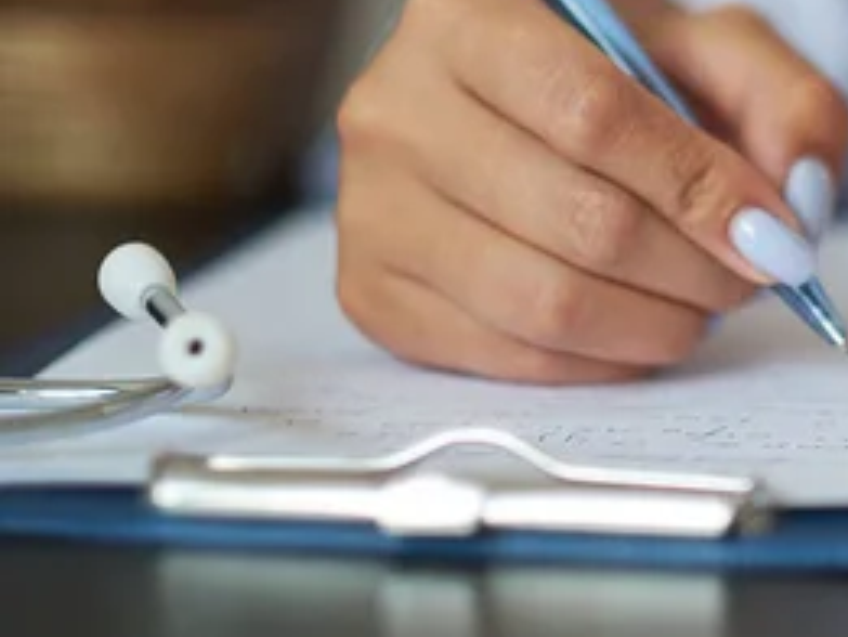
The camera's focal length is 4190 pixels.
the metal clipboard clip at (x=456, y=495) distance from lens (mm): 707
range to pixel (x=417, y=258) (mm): 813
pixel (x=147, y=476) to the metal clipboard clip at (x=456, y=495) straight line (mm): 59
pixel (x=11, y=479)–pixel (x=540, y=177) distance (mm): 119
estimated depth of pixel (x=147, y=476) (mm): 726
